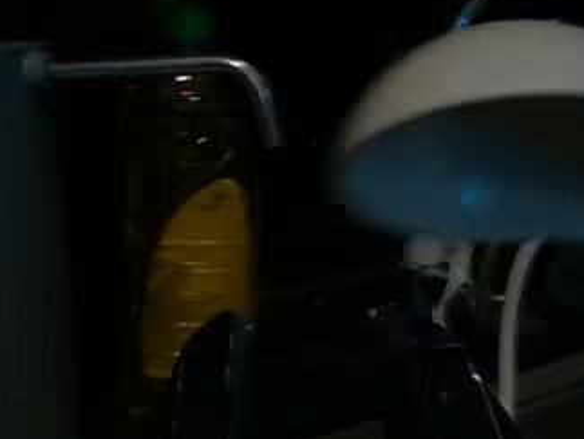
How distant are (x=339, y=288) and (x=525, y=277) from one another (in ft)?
0.470

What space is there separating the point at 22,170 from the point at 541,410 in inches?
17.35

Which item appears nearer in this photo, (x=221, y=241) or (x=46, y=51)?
(x=46, y=51)

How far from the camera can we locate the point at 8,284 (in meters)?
0.327

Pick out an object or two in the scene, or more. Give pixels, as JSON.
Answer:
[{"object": "ladle bowl", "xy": [523, 145]}]

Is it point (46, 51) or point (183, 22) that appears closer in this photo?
point (46, 51)

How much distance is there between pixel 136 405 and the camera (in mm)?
467

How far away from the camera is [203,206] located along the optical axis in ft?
1.503

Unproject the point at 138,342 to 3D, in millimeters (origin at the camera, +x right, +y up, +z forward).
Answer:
(-98, -78, 458)

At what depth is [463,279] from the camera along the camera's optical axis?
21.45 inches

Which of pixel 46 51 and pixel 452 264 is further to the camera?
pixel 452 264

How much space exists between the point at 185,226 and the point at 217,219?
0.022 meters

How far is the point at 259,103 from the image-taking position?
1.013ft

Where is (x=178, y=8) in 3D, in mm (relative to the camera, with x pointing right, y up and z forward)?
(-64, 118, 405)

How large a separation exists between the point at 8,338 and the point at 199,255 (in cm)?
15.2

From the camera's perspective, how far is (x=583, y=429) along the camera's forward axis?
0.606 m

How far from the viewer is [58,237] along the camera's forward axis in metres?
0.354

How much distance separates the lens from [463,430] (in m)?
0.079
